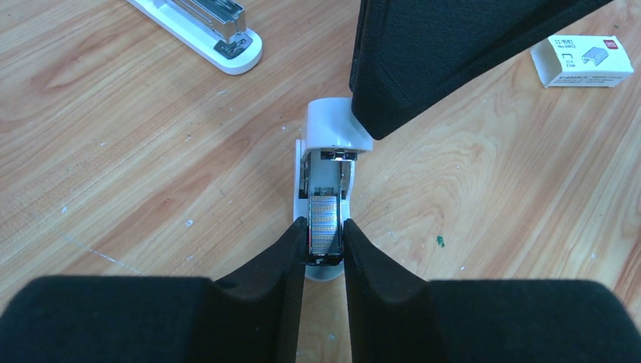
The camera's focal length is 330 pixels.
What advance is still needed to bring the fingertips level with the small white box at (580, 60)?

11.4 cm.

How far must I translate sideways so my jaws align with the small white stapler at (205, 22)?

Left: 6.4 cm.

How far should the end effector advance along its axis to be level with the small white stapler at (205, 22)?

9.2 cm.

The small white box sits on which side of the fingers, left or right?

Right.

